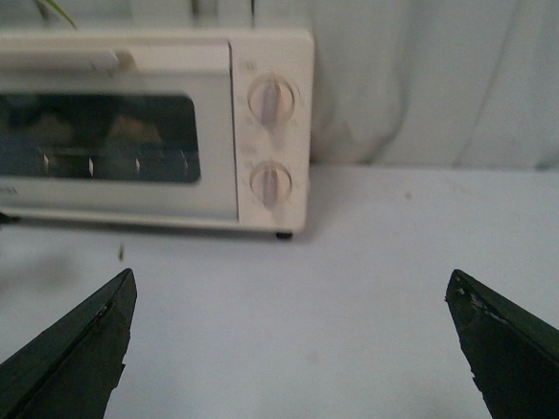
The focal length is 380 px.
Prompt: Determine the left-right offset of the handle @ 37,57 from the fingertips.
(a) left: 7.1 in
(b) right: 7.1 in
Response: a

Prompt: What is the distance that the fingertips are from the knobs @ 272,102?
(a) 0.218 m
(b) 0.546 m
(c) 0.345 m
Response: a

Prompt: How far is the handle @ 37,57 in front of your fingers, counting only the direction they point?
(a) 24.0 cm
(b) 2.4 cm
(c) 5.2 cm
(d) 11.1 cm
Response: a

